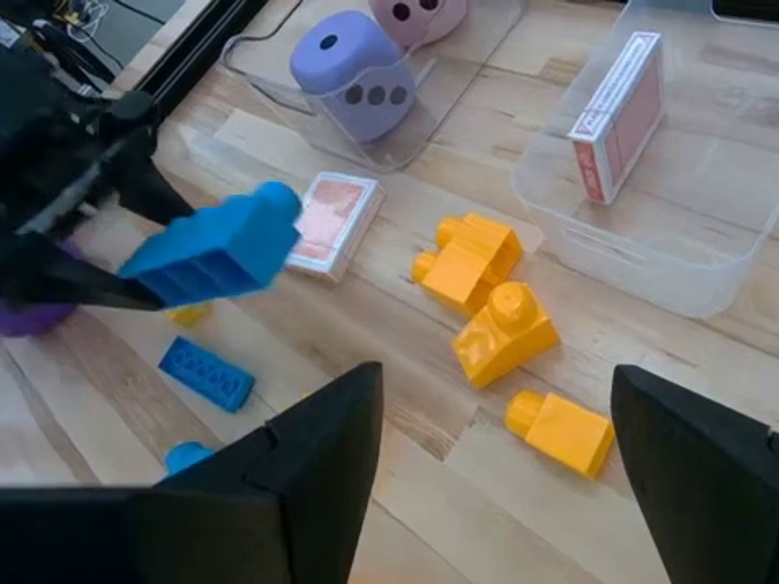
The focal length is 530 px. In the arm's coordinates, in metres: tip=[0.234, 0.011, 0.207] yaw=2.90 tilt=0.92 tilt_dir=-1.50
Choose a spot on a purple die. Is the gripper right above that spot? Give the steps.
Purple die: pixel (349, 72)
Spot straight below the gripper: (618, 505)
Offset right in the picture: about -0.156 m
Offset up in the picture: about 0.323 m
Picture right, in the arm's axes = (cos(yaw), sin(yaw)) = (cos(2.90), sin(2.90)) = (-0.971, 0.239)
Picture up, in the arm's axes = (-sin(yaw), cos(yaw)) = (-0.239, -0.971)
Move = offset right * picture right + offset up * picture up = -0.156 * (-0.971, 0.239) + 0.323 * (-0.239, -0.971) = (0.074, -0.351) m
New position = tip + move = (0.234, 0.011) + (0.074, -0.351) = (0.308, -0.340) m
Distance to move = sqrt(0.074^2 + (-0.351)^2) = 0.359 m
Lined up (within 0.02 m)? 0.359 >= 0.02, so no
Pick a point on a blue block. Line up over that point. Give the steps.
Blue block: pixel (213, 258)
Spot straight below the gripper: (618, 505)
Offset right in the picture: about -0.161 m
Offset up in the picture: about 0.100 m
Picture right, in the arm's axes = (cos(yaw), sin(yaw)) = (cos(2.90), sin(2.90)) = (-0.971, 0.239)
Picture up, in the arm's axes = (-sin(yaw), cos(yaw)) = (-0.239, -0.971)
Move = offset right * picture right + offset up * picture up = -0.161 * (-0.971, 0.239) + 0.100 * (-0.239, -0.971) = (0.132, -0.136) m
New position = tip + move = (0.234, 0.011) + (0.132, -0.136) = (0.366, -0.125) m
Distance to move = sqrt(0.132^2 + (-0.136)^2) = 0.190 m
Lined up before the move (within 0.02 m)? 0.190 >= 0.02, so no
